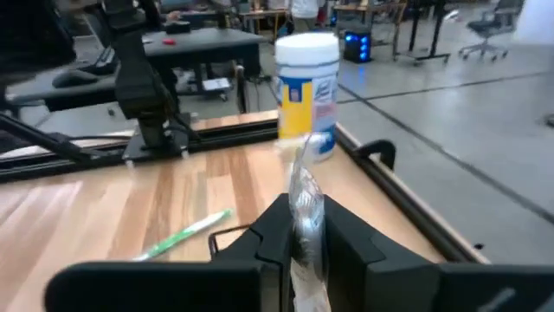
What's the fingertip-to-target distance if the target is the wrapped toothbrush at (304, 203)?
2.1 cm.

